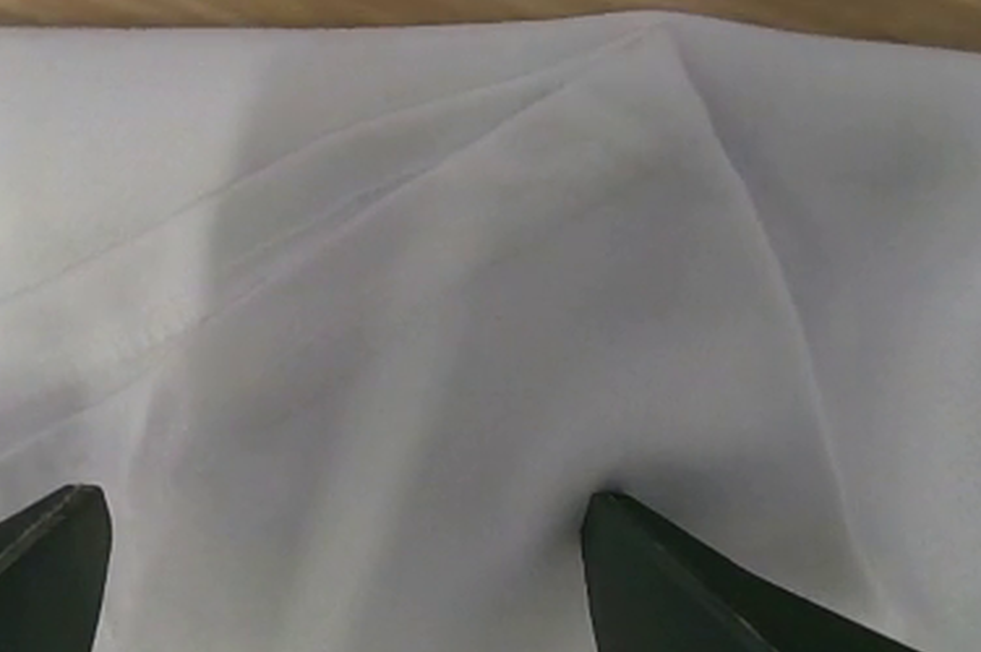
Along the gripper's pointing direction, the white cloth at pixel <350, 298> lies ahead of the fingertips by 0.025m.
